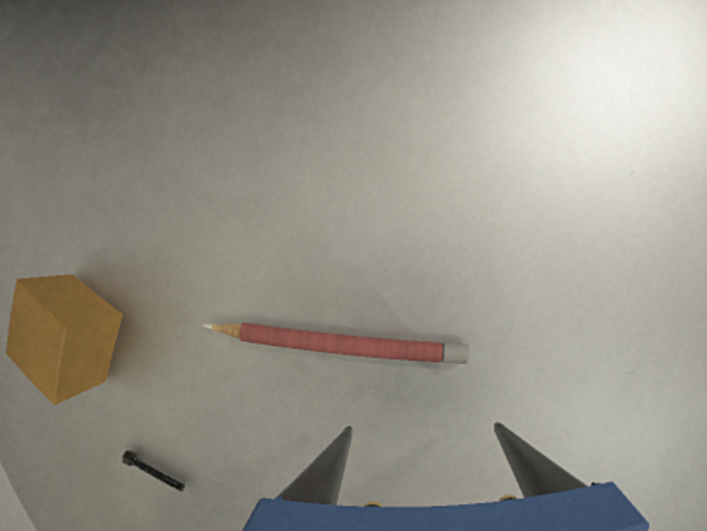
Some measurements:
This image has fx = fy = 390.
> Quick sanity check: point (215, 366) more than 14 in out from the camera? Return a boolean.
False
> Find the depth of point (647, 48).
Estimated at 6.3 in.
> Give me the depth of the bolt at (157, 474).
Looks like 7.9 in.
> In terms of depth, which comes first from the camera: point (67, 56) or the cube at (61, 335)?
The cube at (61, 335) is nearer.
